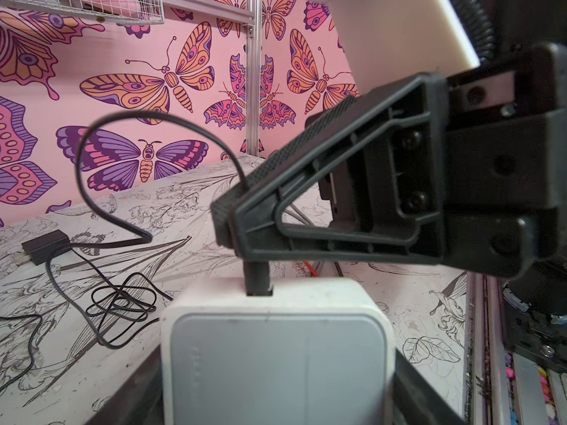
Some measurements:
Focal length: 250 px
(1) depth from camera for the spot at pixel [315, 35]
Report lengths in cm.
Solution: 70.5
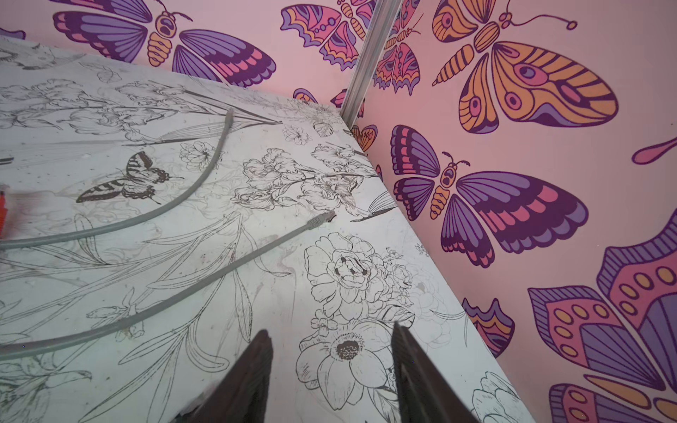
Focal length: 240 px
(2) depth from camera for the spot at pixel [359, 400]
Report lengths in cm.
Solution: 19.5
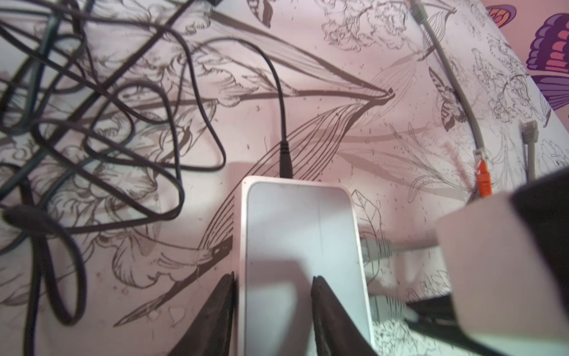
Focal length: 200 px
(3) depth from camera for the spot at pixel [187, 49]
Report lengths in cm.
Solution: 14.0
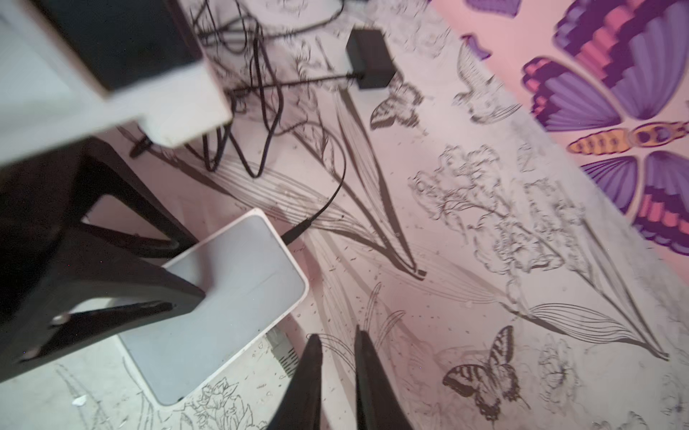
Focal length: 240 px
(4) depth from camera for the spot at pixel [551, 80]
Report lengths in cm.
Solution: 30.4
